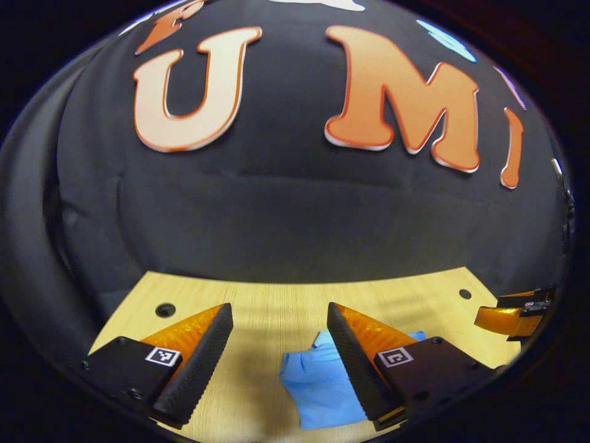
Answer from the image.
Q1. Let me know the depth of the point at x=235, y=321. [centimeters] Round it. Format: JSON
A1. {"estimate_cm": 38}

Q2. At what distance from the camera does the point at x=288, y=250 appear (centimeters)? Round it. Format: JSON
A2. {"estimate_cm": 42}

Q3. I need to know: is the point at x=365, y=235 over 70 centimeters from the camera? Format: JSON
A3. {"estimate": false}

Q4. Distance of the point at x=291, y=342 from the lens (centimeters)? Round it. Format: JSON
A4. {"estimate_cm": 33}

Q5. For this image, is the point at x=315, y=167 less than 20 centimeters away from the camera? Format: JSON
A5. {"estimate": false}

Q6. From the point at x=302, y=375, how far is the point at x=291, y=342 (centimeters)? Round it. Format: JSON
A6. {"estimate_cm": 9}

